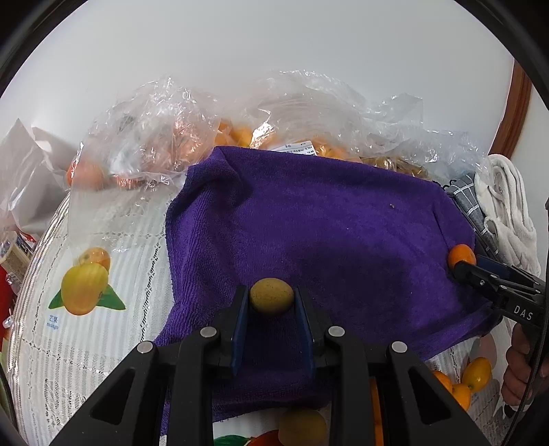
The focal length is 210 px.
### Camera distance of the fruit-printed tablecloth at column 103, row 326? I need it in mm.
105 millimetres

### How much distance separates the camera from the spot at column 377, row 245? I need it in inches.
7.3 inches

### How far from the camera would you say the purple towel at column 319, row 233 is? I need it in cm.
18.5 centimetres

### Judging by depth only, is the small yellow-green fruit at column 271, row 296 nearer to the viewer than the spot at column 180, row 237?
yes

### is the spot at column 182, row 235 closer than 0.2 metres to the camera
yes

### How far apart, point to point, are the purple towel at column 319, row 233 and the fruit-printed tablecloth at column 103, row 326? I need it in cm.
19.3 centimetres

